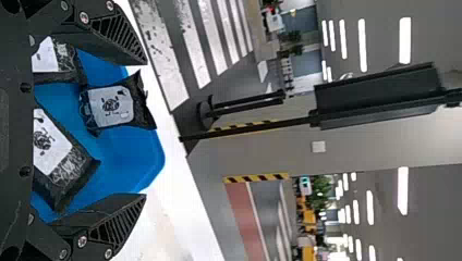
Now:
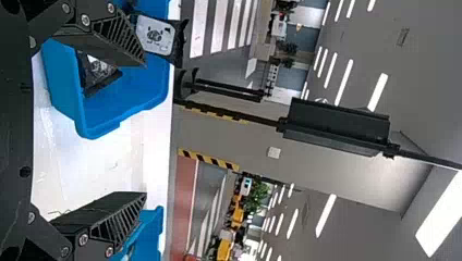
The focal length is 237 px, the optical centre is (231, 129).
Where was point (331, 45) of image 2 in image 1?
[333, 14]
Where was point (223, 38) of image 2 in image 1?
[225, 55]
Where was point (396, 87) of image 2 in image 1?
[423, 26]
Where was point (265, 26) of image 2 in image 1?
[260, 27]
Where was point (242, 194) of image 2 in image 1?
[305, 194]
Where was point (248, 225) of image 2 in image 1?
[324, 223]
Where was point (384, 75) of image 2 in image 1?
[404, 20]
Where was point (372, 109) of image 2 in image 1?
[406, 61]
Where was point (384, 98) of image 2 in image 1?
[415, 43]
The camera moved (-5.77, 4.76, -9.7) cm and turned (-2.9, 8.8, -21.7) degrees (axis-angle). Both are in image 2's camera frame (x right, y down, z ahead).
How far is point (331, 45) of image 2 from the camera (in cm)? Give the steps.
In image 1: (333, 14)
Lens distortion: small
With the camera's turn undone = (333, 14) rotated by (2.9, -8.8, 21.7) degrees = (330, 45)
Parallax in x = 330 − 331 = -1 px, too small to triangulate
Depth ≈ 856.8 cm
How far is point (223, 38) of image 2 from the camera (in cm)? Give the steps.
In image 1: (225, 55)
Lens distortion: small
With the camera's turn undone = (225, 55) rotated by (2.9, -8.8, 21.7) degrees = (220, 38)
Parallax in x = 220 − 223 = -3 px, too small to triangulate
Depth ≈ 383.8 cm
